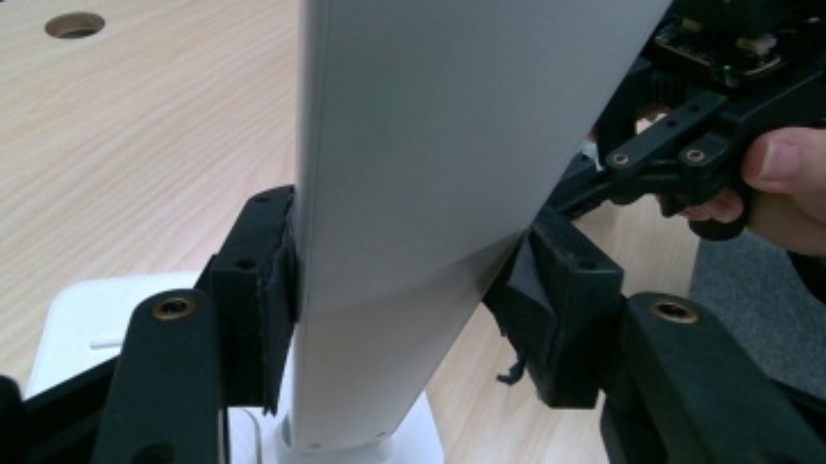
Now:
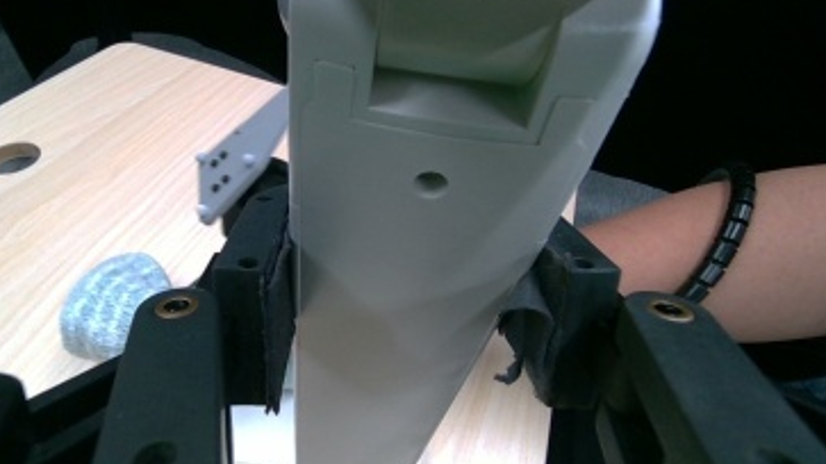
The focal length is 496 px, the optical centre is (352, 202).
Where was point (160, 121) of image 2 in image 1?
[234, 11]
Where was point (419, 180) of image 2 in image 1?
moved
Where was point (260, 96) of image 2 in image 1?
hidden
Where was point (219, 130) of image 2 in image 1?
[292, 29]
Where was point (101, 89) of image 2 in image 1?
out of view
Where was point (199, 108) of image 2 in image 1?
[278, 3]
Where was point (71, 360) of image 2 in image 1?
[95, 227]
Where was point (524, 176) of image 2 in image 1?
moved
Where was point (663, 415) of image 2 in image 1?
on the gripper
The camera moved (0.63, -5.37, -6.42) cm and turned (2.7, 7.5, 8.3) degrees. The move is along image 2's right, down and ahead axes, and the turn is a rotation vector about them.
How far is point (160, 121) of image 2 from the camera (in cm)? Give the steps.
Same point in image 1: (234, 11)
Lens distortion: small
With the camera's turn undone = (234, 11) rotated by (-2.7, -7.5, -8.3) degrees = (140, 54)
Parallax in y = 54 - 121 = -67 px
Pixels from centre = 54 - 202 = -148 px
Depth = (focal length * move down - pixels from centre * move ahead) / parallax = (496 * (-5.37) - (-148) * (-6.42)) / (-67) = (-2663.52 - 950.16) / (-67) = -3613.68 / (-67) = 53.9 cm
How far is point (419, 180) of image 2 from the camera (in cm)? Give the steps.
Same point in image 1: it moved, so can't triangulate
Depth by eye: about 7.4 cm
